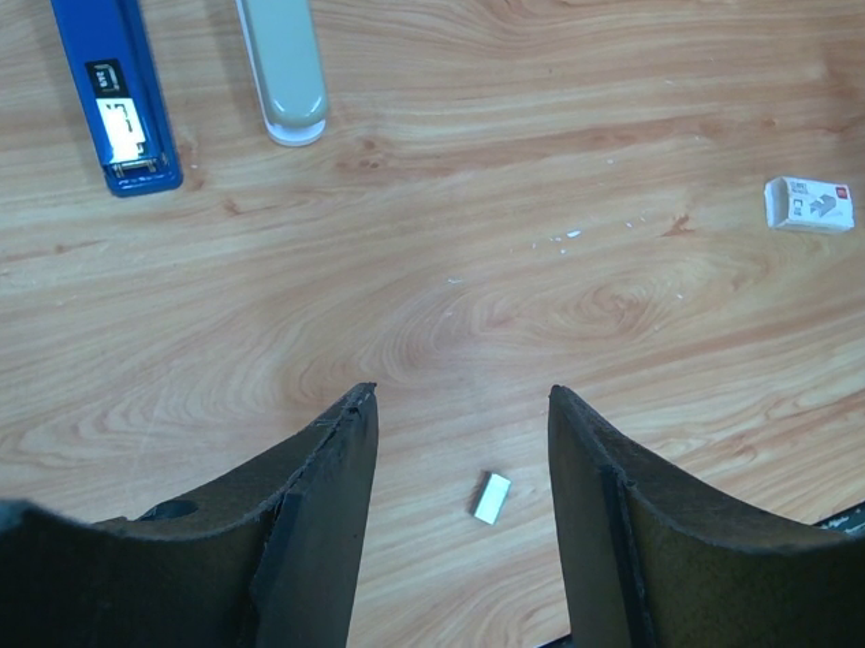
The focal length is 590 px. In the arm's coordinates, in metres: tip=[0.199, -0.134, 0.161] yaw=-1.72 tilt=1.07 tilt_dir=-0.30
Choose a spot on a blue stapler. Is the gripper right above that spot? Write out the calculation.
Blue stapler: at (131, 111)
Where the gripper would land: (376, 405)
Offset right in the picture ≈ -0.114 m
Offset up in the picture ≈ 0.119 m
Picture right, in the arm's axes = (cos(yaw), sin(yaw)) = (cos(-1.72), sin(-1.72)) = (-0.149, -0.989)
Picture up, in the arm's axes = (-sin(yaw), cos(yaw)) = (0.989, -0.149)
Move = offset right × picture right + offset up × picture up = -0.114 × (-0.149, -0.989) + 0.119 × (0.989, -0.149) = (0.135, 0.095) m
Goal = tip + move = (0.199, -0.134) + (0.135, 0.095) = (0.334, -0.039) m
Length of the move = √(0.135² + 0.095²) = 0.165 m
Lined up (within 0.02 m)? 0.165 ≥ 0.02, so no
